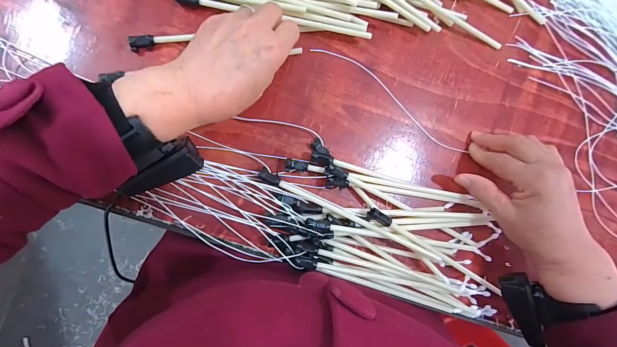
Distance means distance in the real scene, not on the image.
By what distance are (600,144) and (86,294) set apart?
48.03 inches

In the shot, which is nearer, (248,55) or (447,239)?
(248,55)

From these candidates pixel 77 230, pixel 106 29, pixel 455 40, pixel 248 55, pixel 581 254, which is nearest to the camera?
pixel 248 55

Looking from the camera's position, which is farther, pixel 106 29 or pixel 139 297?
pixel 139 297

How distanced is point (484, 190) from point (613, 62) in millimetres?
258

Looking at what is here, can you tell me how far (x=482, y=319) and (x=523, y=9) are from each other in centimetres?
36.7

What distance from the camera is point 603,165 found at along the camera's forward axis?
0.381 m

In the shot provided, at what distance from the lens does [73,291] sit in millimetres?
904

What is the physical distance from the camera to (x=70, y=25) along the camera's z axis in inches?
11.92

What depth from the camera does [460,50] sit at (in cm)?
35.5

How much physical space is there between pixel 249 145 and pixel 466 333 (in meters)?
0.846

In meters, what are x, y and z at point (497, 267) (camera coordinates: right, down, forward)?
(0.223, 0.111, 0.361)

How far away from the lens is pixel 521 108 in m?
0.362

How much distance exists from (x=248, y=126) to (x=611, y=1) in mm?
452

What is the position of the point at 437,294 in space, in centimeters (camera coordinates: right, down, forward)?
(14.5, 13.6, 34.2)

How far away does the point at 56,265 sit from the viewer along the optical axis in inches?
34.95

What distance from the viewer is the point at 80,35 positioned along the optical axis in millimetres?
305

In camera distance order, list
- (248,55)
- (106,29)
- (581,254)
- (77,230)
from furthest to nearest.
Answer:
(77,230)
(106,29)
(581,254)
(248,55)

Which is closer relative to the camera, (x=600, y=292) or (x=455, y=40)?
(x=600, y=292)

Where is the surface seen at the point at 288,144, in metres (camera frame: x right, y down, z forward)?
(-0.022, -0.032, 0.333)

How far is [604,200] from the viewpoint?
0.374 meters

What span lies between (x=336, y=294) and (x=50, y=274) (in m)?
1.050

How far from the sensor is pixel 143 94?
220mm
